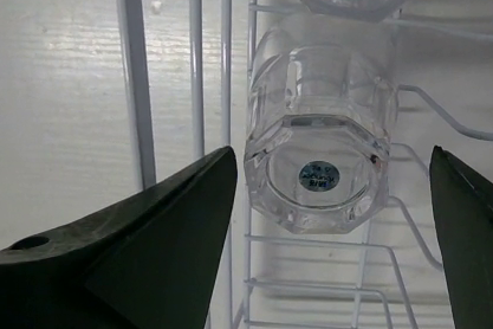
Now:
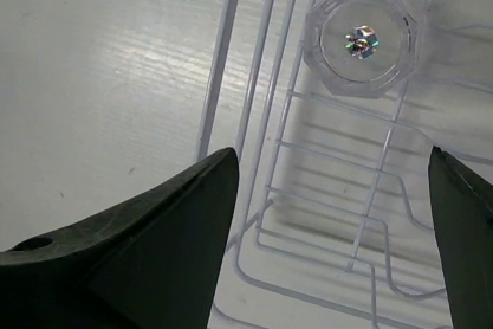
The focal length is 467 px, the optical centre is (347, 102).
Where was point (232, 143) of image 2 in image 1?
hidden
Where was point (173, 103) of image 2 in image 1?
hidden
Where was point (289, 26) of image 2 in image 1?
[230, 103]
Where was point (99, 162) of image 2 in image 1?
hidden
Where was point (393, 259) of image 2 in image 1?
[396, 307]
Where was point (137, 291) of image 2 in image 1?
on the gripper
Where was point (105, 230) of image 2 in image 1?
on the gripper
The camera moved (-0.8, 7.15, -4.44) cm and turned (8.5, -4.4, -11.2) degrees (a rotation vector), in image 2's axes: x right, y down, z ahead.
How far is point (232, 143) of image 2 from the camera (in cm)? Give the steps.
Match in image 1: hidden, so can't triangulate
Depth by eye ≈ 30.3 cm
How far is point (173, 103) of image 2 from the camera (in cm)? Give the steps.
Match in image 1: hidden, so can't triangulate
Depth by eye ≈ 30.0 cm
